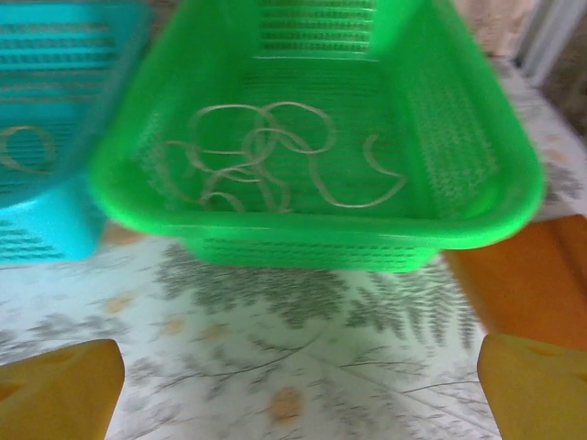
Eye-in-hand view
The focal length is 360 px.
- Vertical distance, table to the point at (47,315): 0.0 inches
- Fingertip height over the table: 5.7 inches
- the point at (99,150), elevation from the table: 3.9 inches
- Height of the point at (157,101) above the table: 3.3 inches
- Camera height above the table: 9.4 inches
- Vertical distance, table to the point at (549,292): 0.6 inches
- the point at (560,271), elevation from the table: 0.7 inches
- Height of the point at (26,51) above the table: 2.6 inches
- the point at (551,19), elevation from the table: 1.5 inches
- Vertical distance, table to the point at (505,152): 3.6 inches
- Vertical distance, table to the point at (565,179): 0.0 inches
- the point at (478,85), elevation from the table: 3.7 inches
